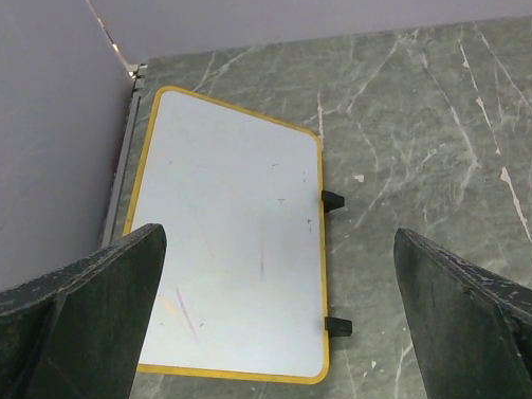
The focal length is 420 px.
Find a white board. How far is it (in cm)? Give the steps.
Pixel: (227, 179)
Endpoints: (220, 103), (230, 377)
Size in pixels = √((230 - 220)² + (377 - 103)²) = 274 px
True size ≈ 29.5 cm
Distance from the camera = focal length · true size / size in pixels = 420 · 29.5 / 274 = 45.2 cm
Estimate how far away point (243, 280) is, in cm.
40.2
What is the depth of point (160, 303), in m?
0.36
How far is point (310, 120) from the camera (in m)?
0.59
